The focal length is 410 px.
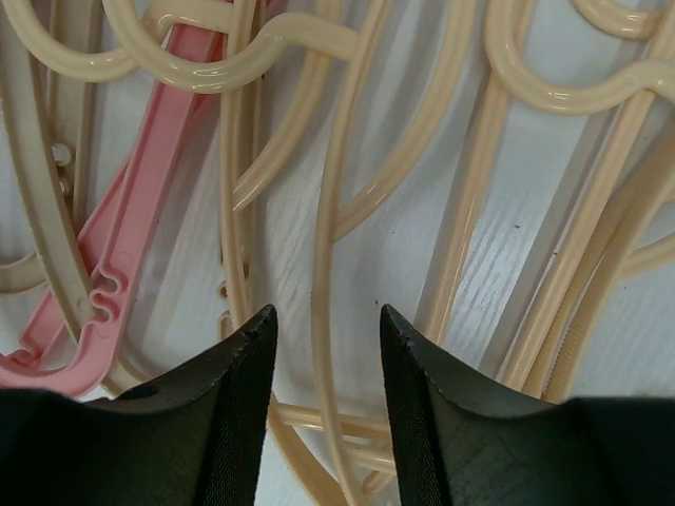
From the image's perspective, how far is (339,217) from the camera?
0.156m

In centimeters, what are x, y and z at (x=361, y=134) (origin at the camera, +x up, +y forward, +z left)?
(5.2, 17.6, -1.0)

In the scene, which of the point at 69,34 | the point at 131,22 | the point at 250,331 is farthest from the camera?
the point at 69,34

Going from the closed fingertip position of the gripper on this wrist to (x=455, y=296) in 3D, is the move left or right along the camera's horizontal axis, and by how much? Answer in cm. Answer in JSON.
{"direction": "right", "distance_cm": 5.6}

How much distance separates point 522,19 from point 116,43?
16.9cm

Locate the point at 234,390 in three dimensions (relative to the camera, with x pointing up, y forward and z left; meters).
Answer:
(-0.026, 0.081, 0.020)

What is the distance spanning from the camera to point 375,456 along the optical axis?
182 millimetres

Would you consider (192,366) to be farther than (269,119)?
No

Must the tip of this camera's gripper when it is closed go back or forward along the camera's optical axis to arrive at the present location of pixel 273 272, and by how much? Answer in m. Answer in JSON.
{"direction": "forward", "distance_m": 0.041}

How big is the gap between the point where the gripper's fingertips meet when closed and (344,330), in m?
0.046

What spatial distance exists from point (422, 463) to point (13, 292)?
0.679 feet

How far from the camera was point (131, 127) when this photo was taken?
0.182 meters

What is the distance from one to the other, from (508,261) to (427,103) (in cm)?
7.9

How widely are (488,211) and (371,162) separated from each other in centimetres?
5.5

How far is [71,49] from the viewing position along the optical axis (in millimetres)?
153

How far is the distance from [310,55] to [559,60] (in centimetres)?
10.1

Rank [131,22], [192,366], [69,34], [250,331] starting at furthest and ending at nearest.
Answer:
[69,34] > [131,22] > [250,331] > [192,366]

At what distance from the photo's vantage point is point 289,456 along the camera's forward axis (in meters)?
0.184

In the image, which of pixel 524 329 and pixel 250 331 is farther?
pixel 524 329

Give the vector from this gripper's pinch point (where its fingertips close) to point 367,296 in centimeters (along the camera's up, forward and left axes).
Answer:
(0.2, 4.0, -1.7)

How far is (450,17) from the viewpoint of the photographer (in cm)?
14.5

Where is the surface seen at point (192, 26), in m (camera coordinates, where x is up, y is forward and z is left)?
(0.084, 0.150, 0.053)

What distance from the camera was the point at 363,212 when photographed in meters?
0.155

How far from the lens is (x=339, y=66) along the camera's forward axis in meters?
0.173

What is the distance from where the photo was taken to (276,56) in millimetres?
142

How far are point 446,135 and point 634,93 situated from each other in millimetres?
68

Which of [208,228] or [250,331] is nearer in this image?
[250,331]
